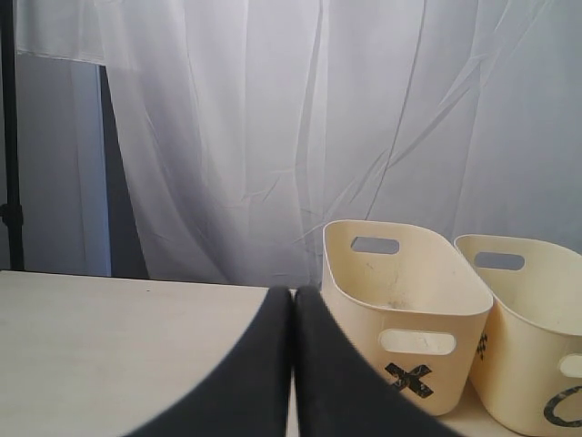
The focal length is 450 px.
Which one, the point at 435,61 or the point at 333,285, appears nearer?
the point at 333,285

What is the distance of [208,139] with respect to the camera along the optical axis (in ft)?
2.772

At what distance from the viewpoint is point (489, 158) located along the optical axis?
80.6 cm

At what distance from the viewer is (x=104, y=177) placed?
1.018 metres

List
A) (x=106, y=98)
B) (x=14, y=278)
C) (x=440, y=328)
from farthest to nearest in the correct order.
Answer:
(x=106, y=98) > (x=14, y=278) > (x=440, y=328)

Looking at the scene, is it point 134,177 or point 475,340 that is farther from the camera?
point 134,177

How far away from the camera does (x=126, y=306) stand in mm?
669

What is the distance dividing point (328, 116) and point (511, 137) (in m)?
0.321

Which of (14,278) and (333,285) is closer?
(333,285)

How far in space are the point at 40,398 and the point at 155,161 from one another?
0.521 m

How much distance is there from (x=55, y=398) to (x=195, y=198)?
482 mm

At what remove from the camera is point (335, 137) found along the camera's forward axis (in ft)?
2.639

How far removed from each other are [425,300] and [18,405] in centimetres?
52.2

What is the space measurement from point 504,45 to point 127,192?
31.36 inches

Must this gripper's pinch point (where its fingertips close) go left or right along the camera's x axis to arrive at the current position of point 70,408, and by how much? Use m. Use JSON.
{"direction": "left", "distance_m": 0.236}

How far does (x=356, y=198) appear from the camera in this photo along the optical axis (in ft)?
2.774

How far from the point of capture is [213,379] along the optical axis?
74 mm

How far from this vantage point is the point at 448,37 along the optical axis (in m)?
0.736

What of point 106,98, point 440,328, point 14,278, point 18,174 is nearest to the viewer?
point 440,328

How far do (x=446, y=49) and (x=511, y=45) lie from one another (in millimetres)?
104

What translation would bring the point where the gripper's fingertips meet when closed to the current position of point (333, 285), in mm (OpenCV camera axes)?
(46, 63, 370)

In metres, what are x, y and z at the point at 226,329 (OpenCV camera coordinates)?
(-0.089, 0.185, 0.636)

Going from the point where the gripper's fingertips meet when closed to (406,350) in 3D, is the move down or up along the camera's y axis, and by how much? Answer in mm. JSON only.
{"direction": "down", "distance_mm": 132}

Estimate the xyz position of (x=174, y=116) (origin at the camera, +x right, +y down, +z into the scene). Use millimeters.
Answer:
(-221, -155, 857)

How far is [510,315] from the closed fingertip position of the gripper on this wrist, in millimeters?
425

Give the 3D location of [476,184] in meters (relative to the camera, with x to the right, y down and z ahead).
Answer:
(0.341, -0.025, 0.825)

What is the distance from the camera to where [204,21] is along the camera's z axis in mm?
771
